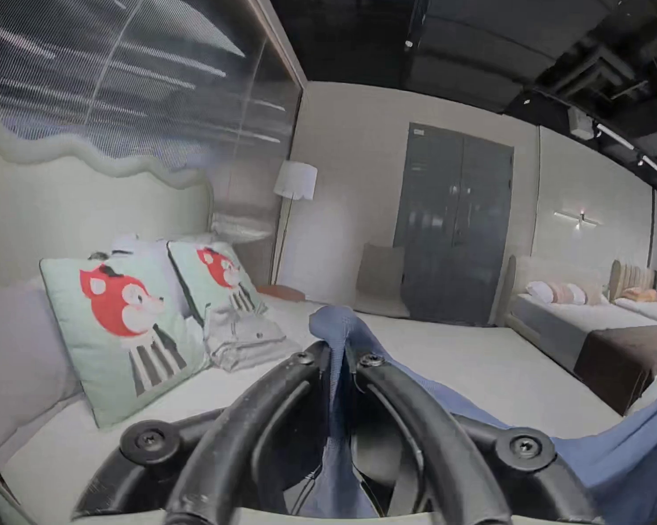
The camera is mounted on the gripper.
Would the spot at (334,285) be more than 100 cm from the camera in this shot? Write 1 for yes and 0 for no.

1

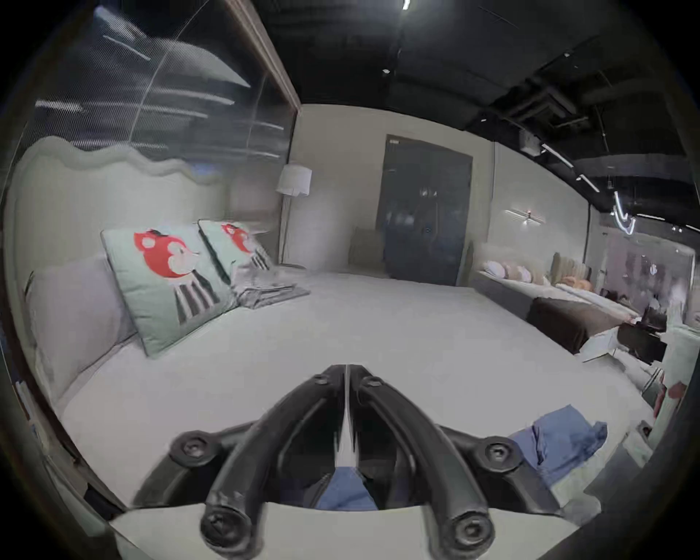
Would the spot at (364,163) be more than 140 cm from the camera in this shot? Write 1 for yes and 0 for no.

1

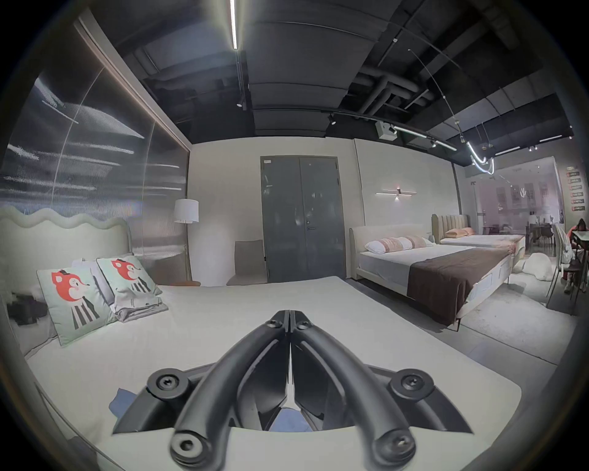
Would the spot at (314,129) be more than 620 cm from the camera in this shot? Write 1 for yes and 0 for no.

0

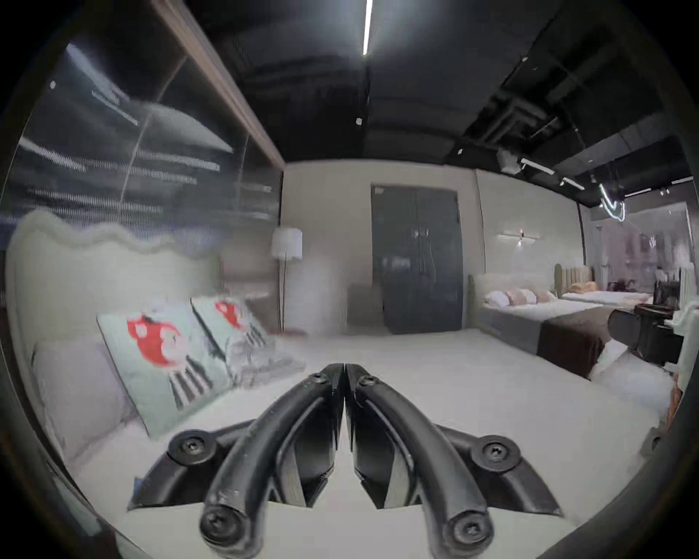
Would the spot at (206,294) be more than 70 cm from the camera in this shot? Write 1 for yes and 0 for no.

1

